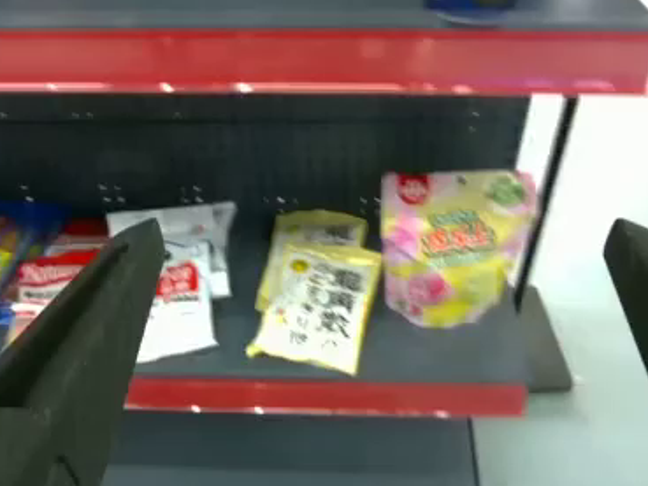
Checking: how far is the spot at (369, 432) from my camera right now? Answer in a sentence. The spot at (369, 432) sits 106.9 cm from the camera.
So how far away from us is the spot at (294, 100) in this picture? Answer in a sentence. The camera depth at the spot at (294, 100) is 77.4 cm.
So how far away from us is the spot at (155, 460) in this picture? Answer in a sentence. In camera coordinates, the spot at (155, 460) has a depth of 104.9 cm.
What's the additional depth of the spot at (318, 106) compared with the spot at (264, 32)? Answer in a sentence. With the spot at (264, 32) set to zero depth, the spot at (318, 106) sits at 38.5 cm.
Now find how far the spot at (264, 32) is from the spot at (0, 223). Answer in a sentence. Measured in 3D, the distance from the spot at (0, 223) to the spot at (264, 32) is 64.7 cm.
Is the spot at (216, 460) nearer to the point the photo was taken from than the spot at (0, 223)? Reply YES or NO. NO
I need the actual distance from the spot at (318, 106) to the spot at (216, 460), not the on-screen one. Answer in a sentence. Between the spot at (318, 106) and the spot at (216, 460), the distance is 66.0 cm.
